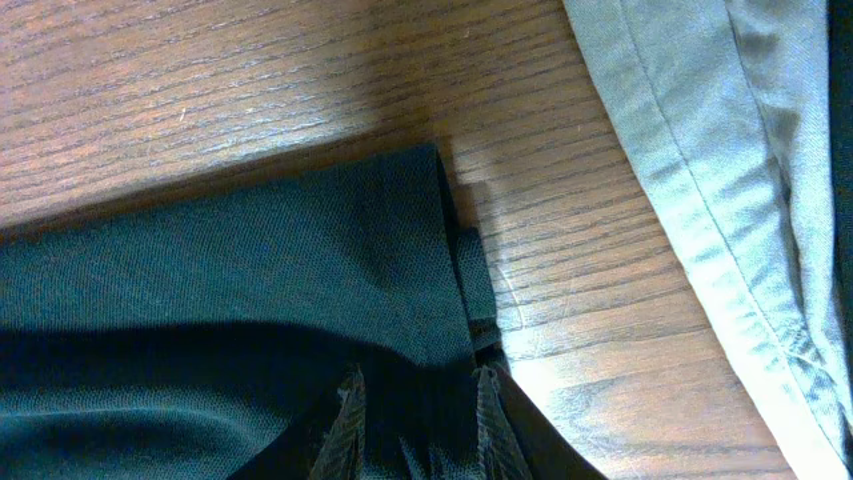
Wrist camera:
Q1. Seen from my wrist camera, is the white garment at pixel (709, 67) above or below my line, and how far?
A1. up: 6.5 cm

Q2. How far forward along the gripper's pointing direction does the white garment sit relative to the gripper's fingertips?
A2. about 4.6 cm

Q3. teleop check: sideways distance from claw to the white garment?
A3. right: 7.3 cm

